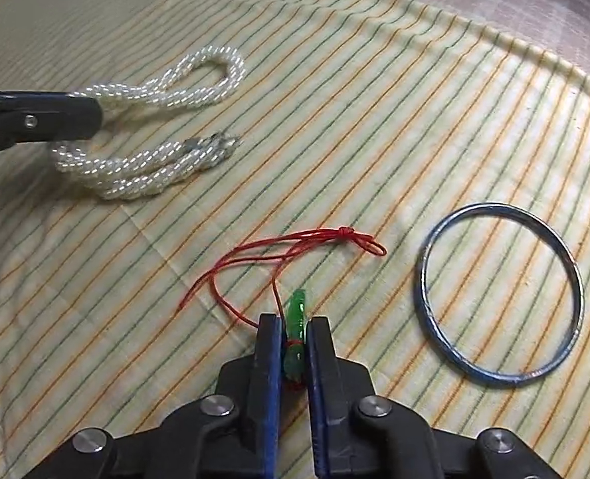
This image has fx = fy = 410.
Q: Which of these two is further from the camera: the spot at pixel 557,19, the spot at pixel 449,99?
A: spot at pixel 557,19
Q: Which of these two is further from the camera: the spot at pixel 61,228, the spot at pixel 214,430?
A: spot at pixel 61,228
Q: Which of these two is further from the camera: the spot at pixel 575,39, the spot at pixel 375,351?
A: spot at pixel 575,39
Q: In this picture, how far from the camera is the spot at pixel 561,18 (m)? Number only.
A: 0.217
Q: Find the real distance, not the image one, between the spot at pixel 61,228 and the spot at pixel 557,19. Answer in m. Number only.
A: 0.332
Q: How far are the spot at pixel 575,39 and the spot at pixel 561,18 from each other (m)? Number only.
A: 0.027
